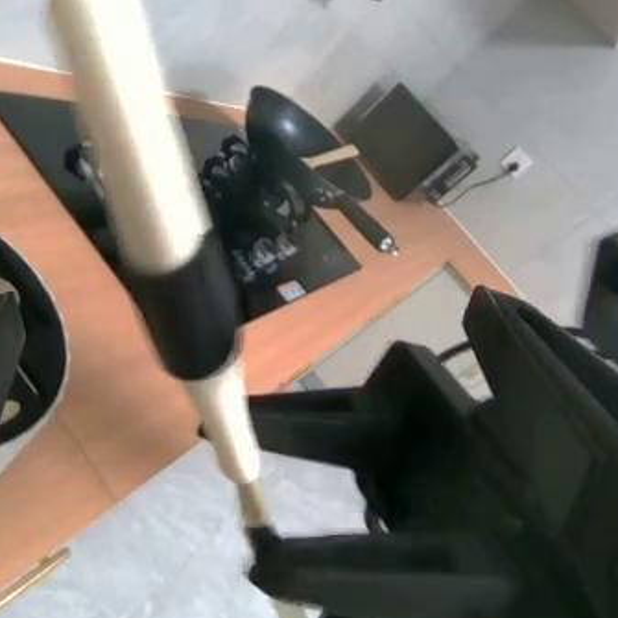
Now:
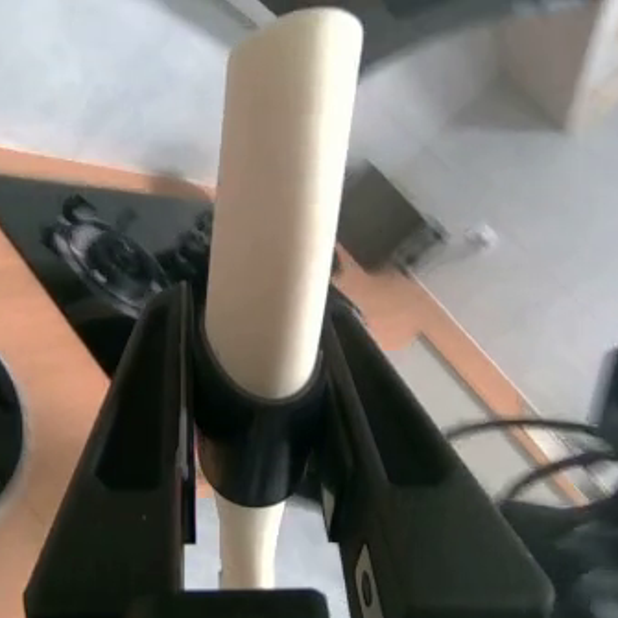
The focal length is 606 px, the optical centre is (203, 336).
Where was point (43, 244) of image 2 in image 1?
[66, 168]
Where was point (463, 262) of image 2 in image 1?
[495, 189]
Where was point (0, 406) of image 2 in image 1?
[39, 322]
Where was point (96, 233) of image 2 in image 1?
hidden
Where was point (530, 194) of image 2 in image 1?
[569, 115]
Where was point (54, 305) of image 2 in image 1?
[79, 229]
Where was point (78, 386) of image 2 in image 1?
[106, 311]
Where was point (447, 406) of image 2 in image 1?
hidden
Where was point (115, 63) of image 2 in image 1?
out of view
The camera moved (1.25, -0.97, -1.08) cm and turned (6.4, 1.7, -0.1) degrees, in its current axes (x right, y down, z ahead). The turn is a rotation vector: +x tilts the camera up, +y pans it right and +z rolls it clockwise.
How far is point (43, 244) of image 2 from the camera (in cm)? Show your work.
Match in image 1: (66, 168)
Lens distortion: small
Corrected for the turn = (66, 168) rotated by (-6.4, -1.7, 0.1) degrees = (51, 238)
Disparity in x = 51 − 43 = 8 px, too small to triangulate
Depth by eye ≈ 81.3 cm
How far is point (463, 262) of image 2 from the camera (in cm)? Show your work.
Match in image 1: (495, 189)
Lens distortion: small
Corrected for the turn = (495, 189) rotated by (-6.4, -1.7, 0.1) degrees = (468, 261)
Disparity in x = 468 − 463 = 5 px, too small to triangulate
Depth by eye ≈ 200.8 cm
